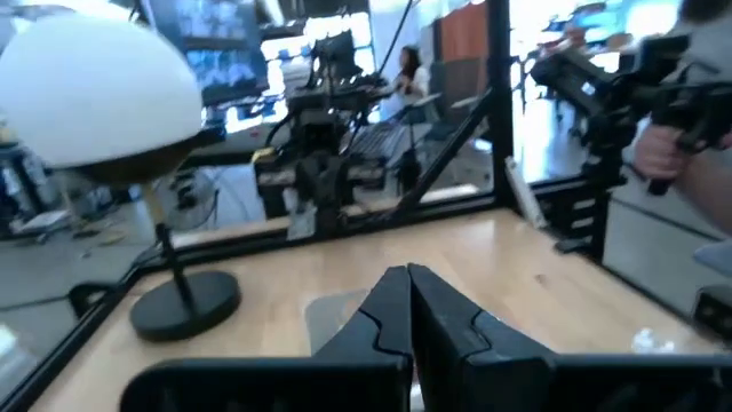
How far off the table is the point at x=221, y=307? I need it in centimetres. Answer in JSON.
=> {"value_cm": 2.0}
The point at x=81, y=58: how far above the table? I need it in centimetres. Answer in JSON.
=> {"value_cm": 35.7}
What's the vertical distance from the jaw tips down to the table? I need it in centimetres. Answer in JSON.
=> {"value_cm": 25.3}
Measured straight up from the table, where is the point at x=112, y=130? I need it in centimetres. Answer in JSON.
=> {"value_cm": 28.3}
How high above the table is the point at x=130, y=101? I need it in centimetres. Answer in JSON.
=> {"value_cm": 30.9}
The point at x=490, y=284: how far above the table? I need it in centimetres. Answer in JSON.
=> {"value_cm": 0.0}
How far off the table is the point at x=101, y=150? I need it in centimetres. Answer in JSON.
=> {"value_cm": 26.5}
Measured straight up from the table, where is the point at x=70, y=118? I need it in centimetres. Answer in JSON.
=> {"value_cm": 30.1}
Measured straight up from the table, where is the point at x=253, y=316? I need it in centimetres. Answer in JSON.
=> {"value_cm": 0.0}
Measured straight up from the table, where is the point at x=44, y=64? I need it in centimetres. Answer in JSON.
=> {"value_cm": 35.5}
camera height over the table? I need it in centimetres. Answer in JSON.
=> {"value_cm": 31.2}
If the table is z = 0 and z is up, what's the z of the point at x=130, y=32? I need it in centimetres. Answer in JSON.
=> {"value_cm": 38.1}
